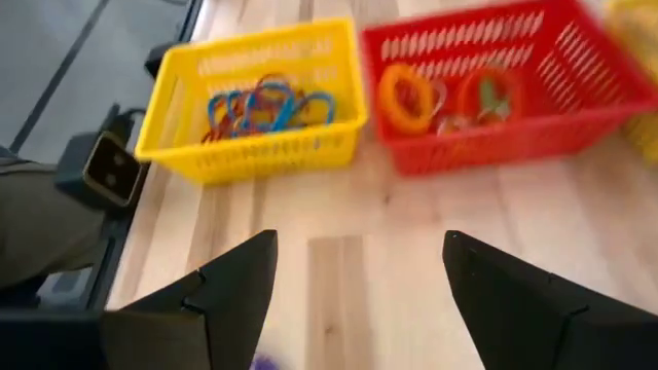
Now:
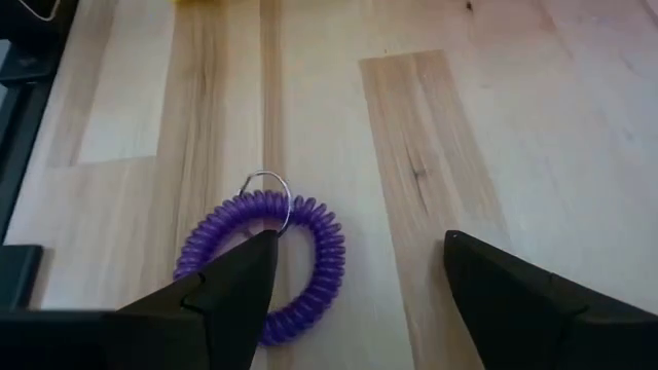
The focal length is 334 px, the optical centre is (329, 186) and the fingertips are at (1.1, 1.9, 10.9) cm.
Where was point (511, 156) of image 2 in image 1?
[388, 324]
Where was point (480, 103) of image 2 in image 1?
[378, 281]
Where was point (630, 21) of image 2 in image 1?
[491, 223]
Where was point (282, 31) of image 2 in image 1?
[265, 208]
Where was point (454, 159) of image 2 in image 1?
[352, 321]
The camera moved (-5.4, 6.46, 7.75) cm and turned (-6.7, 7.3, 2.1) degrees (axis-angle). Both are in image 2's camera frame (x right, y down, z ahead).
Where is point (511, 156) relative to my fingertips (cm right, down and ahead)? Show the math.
In image 1: (388, 324)
Lens distortion: small
Without the rotation = (388, 324) rotated by (6.7, -7.3, -2.1) degrees = (347, 277)
Disparity in x = 347 − 511 = -164 px
Pixels from centre = 347 − 329 = 18 px
Depth = (focal length × move right − pixels from centre × move ahead) / disparity = (334 × (-5.4) − 18 × 7.75) / (-164) = (-1803.6 − 139.5) / (-164) = -1943.1 / (-164) = 11.8 cm
Right of the camera = (x − centre x) × depth / focal length = (511 − 329) × 11.8 / 334 = 6.4 cm
Down from the camera = (y − centre y) × depth / focal length = (156 − 186) × 11.8 / 334 = -1.1 cm
Offset = (right, down, depth) − fingertips = (6.4, -1.1, 11.8) − (1.1, 1.9, 10.9) = (5.3, -3.0, 0.9) cm
If I closed now, would that point be between the fingertips? no
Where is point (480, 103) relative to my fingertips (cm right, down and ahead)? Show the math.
In image 1: (378, 281)
Lens distortion: small
Without the rotation = (378, 281) rotated by (6.7, -7.3, -2.1) degrees = (337, 238)
Disparity in x = 337 − 480 = -143 px
Pixels from centre = 337 − 329 = 8 px
Depth = (focal length × move right − pixels from centre × move ahead) / disparity = (334 × (-5.4) − 8 × 7.75) / (-143) = (-1803.6 − 62) / (-143) = -1865.6 / (-143) = 13.0 cm
Right of the camera = (x − centre x) × depth / focal length = (480 − 329) × 13.0 / 334 = 5.9 cm
Down from the camera = (y − centre y) × depth / focal length = (103 − 186) × 13.0 / 334 = -3.2 cm
Offset = (right, down, depth) − fingertips = (5.9, -3.2, 13.0) − (1.1, 1.9, 10.9) = (4.8, -5.1, 2.1) cm
If I closed now, would that point be between the fingertips? no
